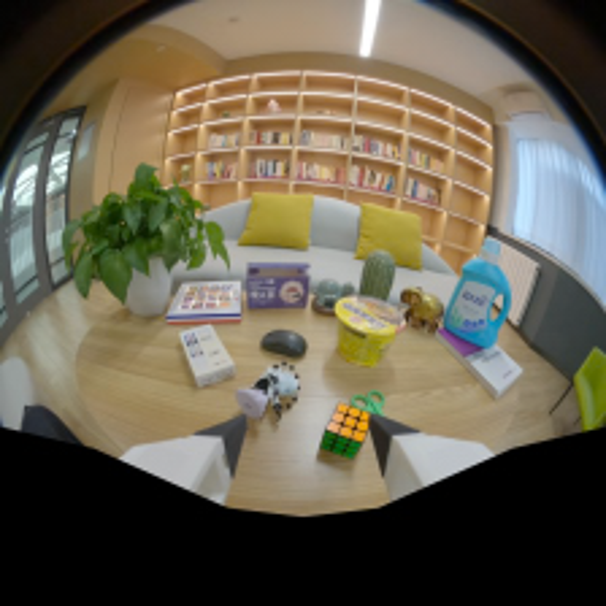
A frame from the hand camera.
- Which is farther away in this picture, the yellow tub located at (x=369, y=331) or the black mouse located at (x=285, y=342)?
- That's the black mouse.
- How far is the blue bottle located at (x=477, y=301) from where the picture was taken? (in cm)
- It's about 47.2 centimetres away.
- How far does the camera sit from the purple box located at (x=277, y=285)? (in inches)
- It's 23.6 inches away.
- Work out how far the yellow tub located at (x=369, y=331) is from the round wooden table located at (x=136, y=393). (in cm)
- 43.2 centimetres or so.
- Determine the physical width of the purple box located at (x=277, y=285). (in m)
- 0.153 metres or so.
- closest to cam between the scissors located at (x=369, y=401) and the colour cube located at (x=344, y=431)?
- The colour cube is nearer.
